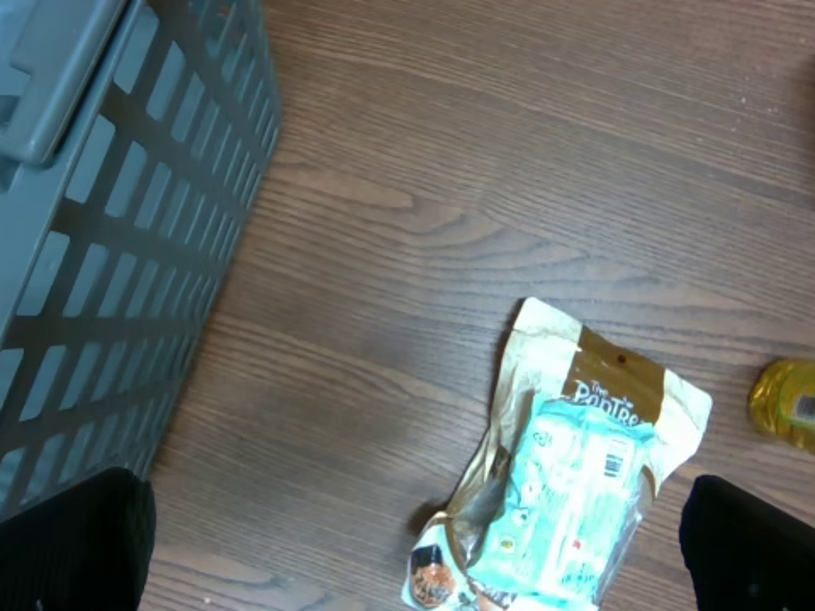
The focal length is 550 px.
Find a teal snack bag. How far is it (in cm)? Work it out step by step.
Position in the image: (600, 416)
Endpoints: (476, 453), (637, 525)
Apparent span = √((637 − 476)² + (525 − 453)²) = 176 px
Actual span ≈ 11.1 cm
Distance from the camera = focal length × actual span ÷ apparent span = 550 × 11.1 ÷ 176 = 34.7 cm
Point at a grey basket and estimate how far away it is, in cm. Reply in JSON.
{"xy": [63, 168], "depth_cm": 14.1}
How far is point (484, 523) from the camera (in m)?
0.356
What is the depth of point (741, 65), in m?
0.409
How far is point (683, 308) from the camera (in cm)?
39.8
